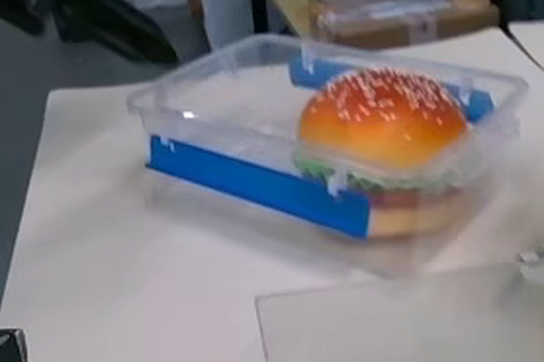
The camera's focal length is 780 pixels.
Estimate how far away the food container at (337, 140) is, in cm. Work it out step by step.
Actual size ≈ 20.2 cm
Opposite edges: (130, 106), (491, 167)
Size in the image = √((491 - 130)² + (167 - 106)²) = 366 px
Depth = focal length · actual size / size in the image = 780 · 20.2 / 366 = 43.0 cm
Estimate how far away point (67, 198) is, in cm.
48.6
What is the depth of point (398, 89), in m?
0.402
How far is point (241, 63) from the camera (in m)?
0.531
